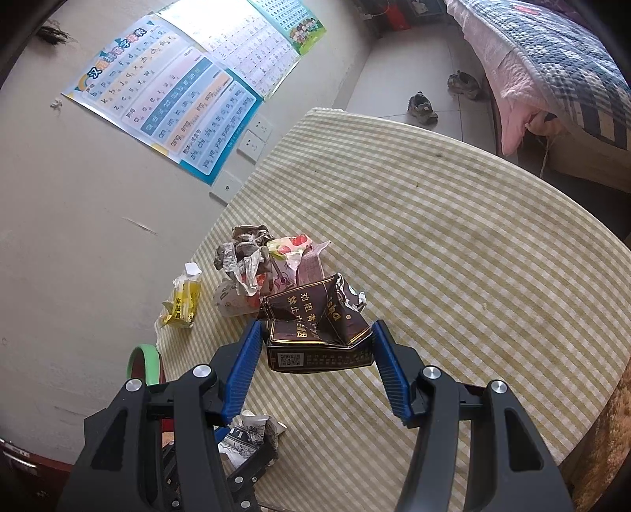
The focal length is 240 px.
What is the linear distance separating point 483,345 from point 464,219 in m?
0.102

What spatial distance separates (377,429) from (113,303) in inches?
25.51

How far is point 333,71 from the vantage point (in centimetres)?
97.5

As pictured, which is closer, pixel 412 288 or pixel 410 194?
pixel 412 288

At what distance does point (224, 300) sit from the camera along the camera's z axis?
0.247 m

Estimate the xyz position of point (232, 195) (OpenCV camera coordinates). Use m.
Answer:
(-0.263, -0.222, 0.707)

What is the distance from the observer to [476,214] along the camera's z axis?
0.543 ft

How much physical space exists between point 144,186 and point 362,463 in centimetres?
69.8

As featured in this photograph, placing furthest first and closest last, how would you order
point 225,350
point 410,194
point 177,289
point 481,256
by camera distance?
point 177,289
point 410,194
point 481,256
point 225,350

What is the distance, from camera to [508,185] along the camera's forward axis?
153mm

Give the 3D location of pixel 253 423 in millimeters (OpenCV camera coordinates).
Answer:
(-55, 139, 177)

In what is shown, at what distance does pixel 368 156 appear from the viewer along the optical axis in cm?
25.5

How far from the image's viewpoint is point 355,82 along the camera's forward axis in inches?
44.30

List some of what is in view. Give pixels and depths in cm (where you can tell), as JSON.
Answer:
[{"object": "bed", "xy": [552, 67]}, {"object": "round table", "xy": [473, 236], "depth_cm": 16.2}]

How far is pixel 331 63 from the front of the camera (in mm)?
952

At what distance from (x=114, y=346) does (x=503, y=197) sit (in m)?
0.815

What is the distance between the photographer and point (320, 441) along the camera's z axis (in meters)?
0.173

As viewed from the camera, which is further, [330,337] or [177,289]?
[177,289]
